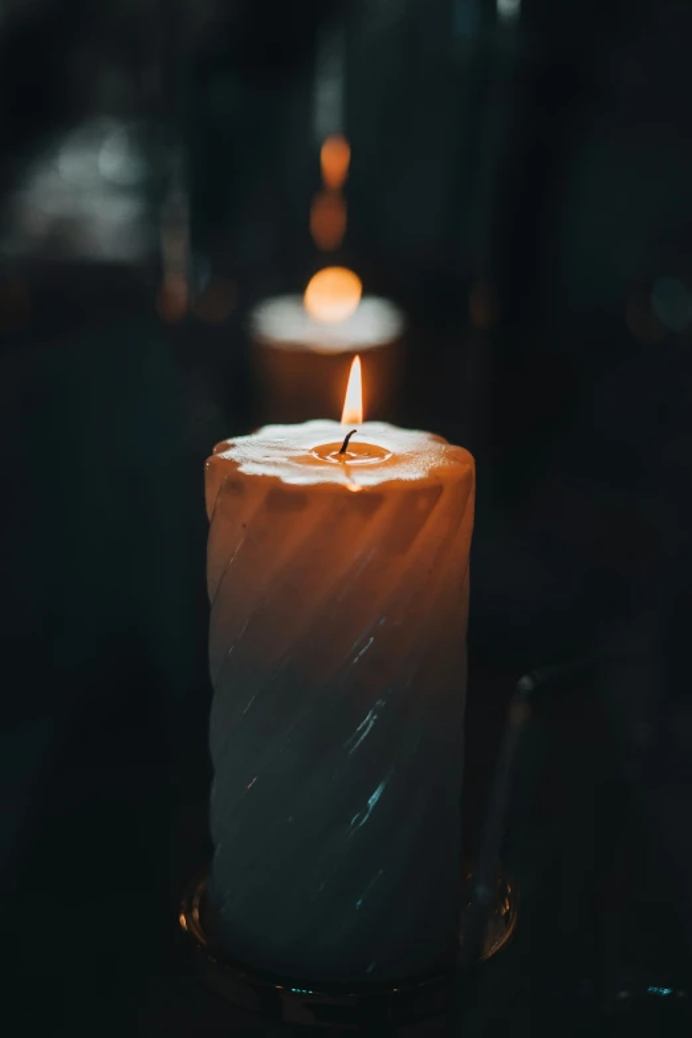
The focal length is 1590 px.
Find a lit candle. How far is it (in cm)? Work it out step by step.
Location: (338, 693)
Edges: (328, 980), (354, 365)
Span in pixels = √((354 − 328)² + (980 − 365)²) = 616 px
True span ≈ 16.5 cm
Depth = focal length × true span / span in pixels = 1590 × 16.5 / 616 = 42.6 cm
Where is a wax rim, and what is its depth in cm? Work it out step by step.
Location: (324, 473)
Edges: (212, 455), (472, 460)
Span in pixels = √((472 − 212)² + (460 − 455)²) = 260 px
True span ≈ 7.1 cm
Depth = focal length × true span / span in pixels = 1590 × 7.1 / 260 = 43.4 cm
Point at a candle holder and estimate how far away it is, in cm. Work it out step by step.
Location: (344, 994)
Edges: (203, 979), (505, 944)
Span in pixels = √((505 − 203)² + (979 − 944)²) = 304 px
True span ≈ 8.1 cm
Depth = focal length × true span / span in pixels = 1590 × 8.1 / 304 = 42.4 cm
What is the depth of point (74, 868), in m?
0.485
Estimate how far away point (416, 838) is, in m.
0.432
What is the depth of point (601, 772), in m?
0.544
